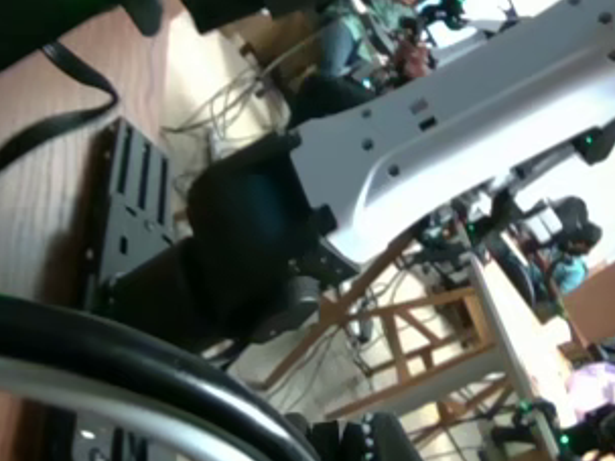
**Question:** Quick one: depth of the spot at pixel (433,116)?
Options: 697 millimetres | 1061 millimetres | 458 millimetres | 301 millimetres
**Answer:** 301 millimetres

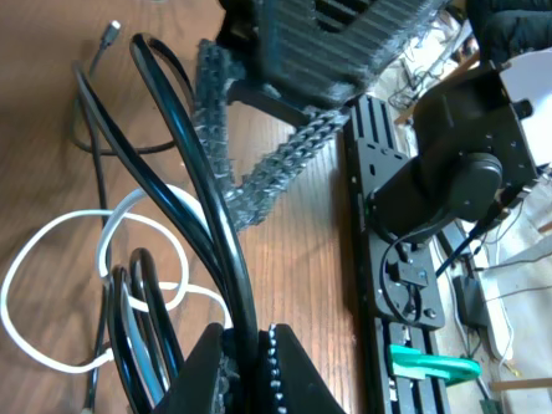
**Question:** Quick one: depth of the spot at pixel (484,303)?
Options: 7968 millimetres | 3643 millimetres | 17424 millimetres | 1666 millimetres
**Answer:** 1666 millimetres

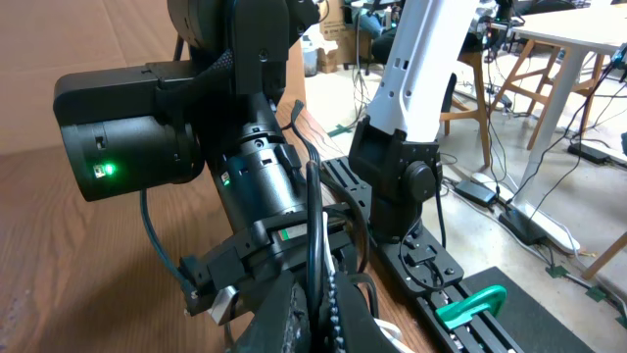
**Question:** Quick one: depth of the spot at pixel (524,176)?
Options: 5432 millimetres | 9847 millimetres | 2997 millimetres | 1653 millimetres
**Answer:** 1653 millimetres

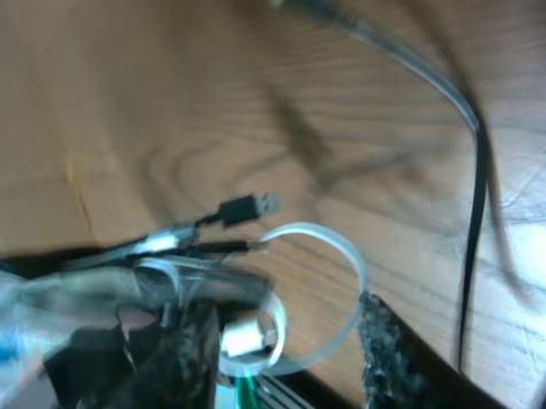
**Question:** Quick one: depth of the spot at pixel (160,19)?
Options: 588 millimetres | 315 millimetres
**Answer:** 315 millimetres

